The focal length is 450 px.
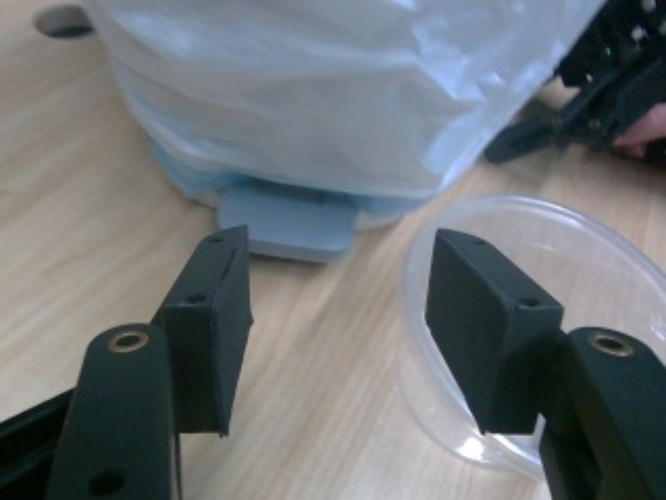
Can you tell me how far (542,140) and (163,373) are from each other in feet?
0.97

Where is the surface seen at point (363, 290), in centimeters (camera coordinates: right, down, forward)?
(1.5, 2.1, 23.9)

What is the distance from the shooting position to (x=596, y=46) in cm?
29.2

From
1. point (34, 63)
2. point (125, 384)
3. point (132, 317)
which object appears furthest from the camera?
point (34, 63)

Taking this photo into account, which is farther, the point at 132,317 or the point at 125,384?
the point at 132,317

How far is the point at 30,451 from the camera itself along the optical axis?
6.0cm

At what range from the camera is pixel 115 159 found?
0.26 m

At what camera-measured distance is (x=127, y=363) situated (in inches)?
2.50

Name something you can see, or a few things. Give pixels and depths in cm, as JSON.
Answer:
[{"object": "bowl", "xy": [587, 282], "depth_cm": 27.0}]

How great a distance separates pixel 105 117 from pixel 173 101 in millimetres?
135

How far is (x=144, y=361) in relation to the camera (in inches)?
2.51

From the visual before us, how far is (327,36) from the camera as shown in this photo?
0.13 metres

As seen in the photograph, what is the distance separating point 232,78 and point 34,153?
17.7cm

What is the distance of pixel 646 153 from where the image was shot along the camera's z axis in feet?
1.10

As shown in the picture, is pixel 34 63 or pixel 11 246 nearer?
pixel 11 246

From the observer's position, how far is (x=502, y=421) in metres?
0.08

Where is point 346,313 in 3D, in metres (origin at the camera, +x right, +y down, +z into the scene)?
(0.006, 0.032, 0.229)

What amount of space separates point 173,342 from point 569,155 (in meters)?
0.34
